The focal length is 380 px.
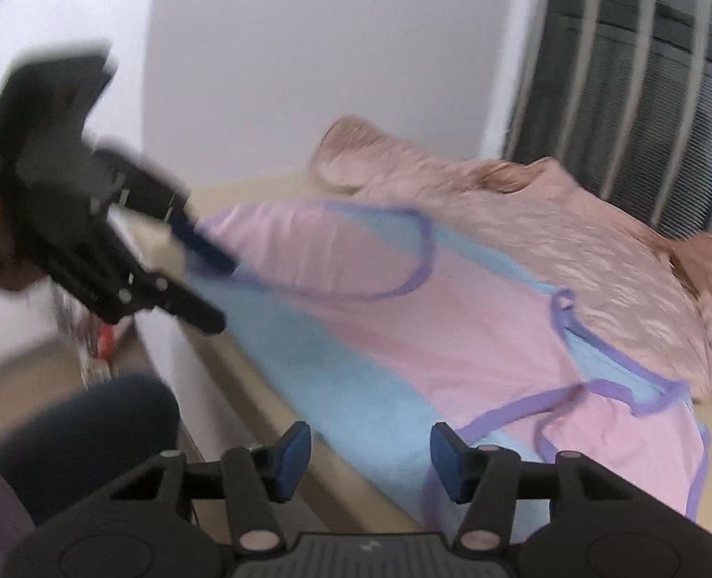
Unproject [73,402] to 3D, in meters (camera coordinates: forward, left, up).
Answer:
(0.284, 0.284, -0.099)

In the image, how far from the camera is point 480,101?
2.964ft

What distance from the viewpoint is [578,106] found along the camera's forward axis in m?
0.69

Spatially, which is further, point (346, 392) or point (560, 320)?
point (560, 320)

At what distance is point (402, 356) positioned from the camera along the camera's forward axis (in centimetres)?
24.5

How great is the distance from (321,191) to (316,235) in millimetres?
186

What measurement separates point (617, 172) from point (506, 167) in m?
0.27

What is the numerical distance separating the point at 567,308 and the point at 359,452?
262mm

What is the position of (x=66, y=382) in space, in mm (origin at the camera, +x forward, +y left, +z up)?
(903, 920, -251)

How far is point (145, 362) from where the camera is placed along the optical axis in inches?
40.07

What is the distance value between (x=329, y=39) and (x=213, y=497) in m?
0.70

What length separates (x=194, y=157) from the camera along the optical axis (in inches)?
20.86

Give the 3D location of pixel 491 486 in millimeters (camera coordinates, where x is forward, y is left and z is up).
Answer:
(68, -29, -41)

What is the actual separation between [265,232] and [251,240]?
0.085 feet

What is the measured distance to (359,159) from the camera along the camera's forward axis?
702 millimetres

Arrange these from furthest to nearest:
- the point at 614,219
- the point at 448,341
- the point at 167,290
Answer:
the point at 614,219 → the point at 448,341 → the point at 167,290

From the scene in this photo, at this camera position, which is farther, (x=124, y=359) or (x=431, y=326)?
(x=124, y=359)

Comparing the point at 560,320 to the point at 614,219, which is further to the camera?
the point at 614,219

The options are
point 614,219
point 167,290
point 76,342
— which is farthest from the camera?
point 76,342

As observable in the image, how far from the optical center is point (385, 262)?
0.37 m

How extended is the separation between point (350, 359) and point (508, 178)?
65.2cm

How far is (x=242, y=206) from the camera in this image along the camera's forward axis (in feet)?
1.58

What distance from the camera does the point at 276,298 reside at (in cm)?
29.3
